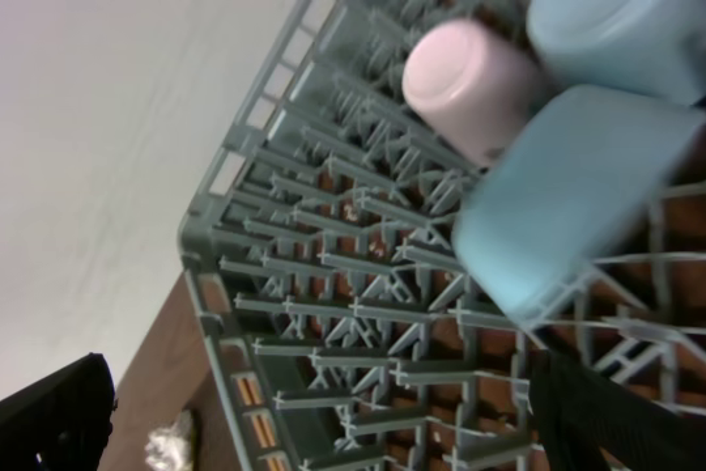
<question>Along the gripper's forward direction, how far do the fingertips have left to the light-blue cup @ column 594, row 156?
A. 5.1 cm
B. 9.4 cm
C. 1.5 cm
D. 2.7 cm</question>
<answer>B.</answer>
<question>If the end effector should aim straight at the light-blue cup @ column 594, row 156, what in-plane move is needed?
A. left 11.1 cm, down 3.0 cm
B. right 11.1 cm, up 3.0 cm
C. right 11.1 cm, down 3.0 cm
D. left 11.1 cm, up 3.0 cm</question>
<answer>B.</answer>
